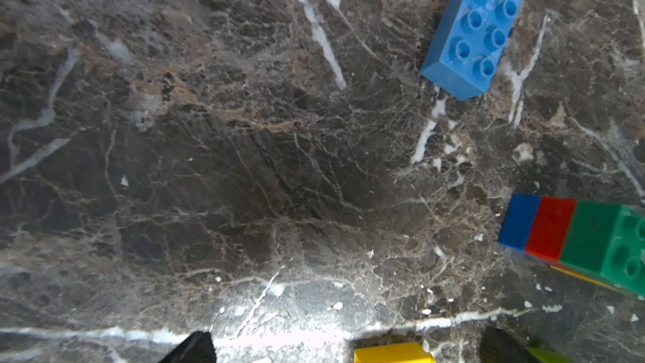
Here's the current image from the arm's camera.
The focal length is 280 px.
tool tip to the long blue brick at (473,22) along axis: 9.8cm
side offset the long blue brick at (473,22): right 6.7cm
